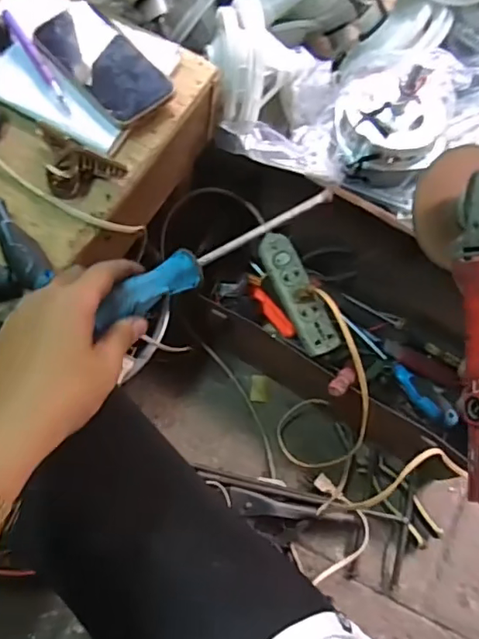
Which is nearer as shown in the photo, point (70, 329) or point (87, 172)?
point (70, 329)

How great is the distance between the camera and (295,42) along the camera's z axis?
75.5 centimetres

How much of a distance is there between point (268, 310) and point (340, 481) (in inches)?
10.36

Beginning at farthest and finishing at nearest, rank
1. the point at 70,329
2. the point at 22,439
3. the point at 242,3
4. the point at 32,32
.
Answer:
1. the point at 242,3
2. the point at 32,32
3. the point at 70,329
4. the point at 22,439

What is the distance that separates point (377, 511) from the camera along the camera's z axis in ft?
2.46

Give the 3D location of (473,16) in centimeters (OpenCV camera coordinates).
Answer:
(28.6, -37.7, 75.0)

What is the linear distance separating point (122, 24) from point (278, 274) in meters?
0.35

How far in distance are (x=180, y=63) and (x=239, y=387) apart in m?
0.44

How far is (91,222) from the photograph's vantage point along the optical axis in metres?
0.52

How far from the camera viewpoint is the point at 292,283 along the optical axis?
2.478 ft

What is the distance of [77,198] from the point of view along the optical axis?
531mm

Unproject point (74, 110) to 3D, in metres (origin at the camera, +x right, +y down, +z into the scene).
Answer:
(-0.172, -0.213, 0.550)

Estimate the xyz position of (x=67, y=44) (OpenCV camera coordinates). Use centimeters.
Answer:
(-18.5, -29.0, 57.3)

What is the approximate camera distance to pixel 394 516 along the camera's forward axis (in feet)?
2.46

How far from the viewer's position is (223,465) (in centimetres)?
77.8

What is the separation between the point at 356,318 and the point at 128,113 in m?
0.42

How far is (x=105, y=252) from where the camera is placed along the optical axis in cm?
56.7

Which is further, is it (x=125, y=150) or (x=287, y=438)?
(x=287, y=438)

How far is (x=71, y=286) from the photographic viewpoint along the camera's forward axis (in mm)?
319

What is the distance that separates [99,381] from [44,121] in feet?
1.16

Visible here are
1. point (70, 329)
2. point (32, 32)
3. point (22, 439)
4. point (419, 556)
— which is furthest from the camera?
point (419, 556)

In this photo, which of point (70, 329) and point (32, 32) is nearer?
point (70, 329)

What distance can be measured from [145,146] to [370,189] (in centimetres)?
27.6
